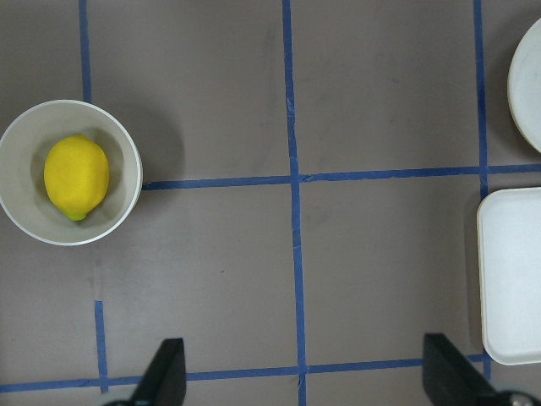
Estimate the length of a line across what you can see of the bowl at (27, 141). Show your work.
True size ~ 14.9 cm
Edges: (71, 101), (71, 244)
Size in the image = 244 - 101 = 143 px
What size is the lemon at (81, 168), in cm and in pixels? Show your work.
True size ~ 7.6 cm
Edges: (50, 200), (101, 149)
Size in the image = sqrt((101 - 50)**2 + (200 - 149)**2) = 72 px
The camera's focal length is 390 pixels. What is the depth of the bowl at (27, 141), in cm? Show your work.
Depth = focal length * true size / size in the image = 390 * 14.9 / 143 = 40.6 cm
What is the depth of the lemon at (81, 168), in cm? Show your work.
Depth = focal length * true size / size in the image = 390 * 7.6 / 72 = 41.2 cm
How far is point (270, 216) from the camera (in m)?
0.48
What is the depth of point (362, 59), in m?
0.48
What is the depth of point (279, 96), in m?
0.48
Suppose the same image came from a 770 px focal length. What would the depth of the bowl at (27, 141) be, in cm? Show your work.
Depth = focal length * true size / size in the image = 770 * 14.9 / 143 = 80.2 cm
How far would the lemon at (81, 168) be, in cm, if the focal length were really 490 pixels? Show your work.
Depth = focal length * true size / size in the image = 490 * 7.6 / 72 = 51.7 cm
